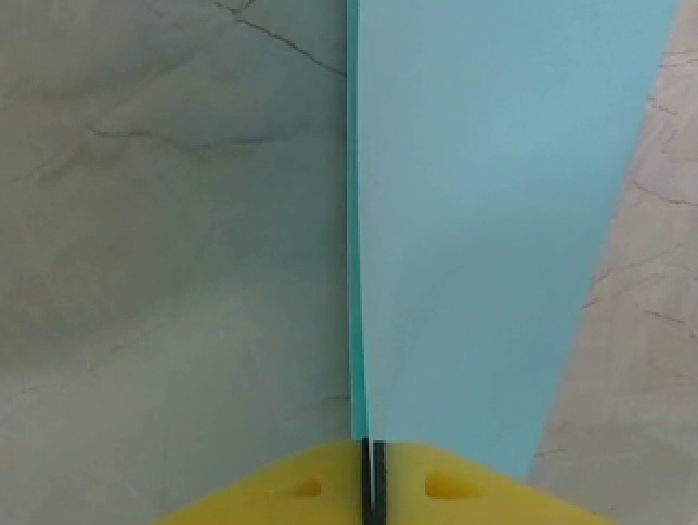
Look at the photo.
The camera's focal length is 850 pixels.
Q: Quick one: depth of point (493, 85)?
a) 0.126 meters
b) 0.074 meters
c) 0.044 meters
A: a
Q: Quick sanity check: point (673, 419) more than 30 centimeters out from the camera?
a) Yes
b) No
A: b
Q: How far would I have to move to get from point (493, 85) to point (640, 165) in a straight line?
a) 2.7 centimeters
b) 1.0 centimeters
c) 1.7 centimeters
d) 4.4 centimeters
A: d
